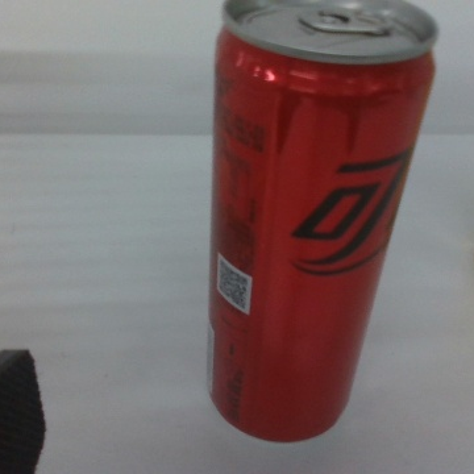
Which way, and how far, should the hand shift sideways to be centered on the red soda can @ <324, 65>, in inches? 0.5in right
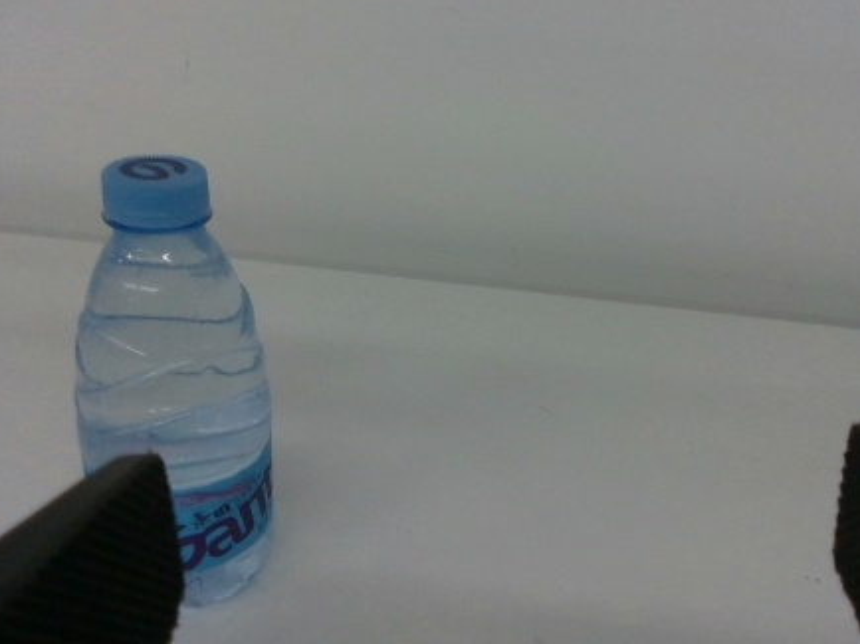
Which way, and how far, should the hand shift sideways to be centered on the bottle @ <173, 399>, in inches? 4.1in left
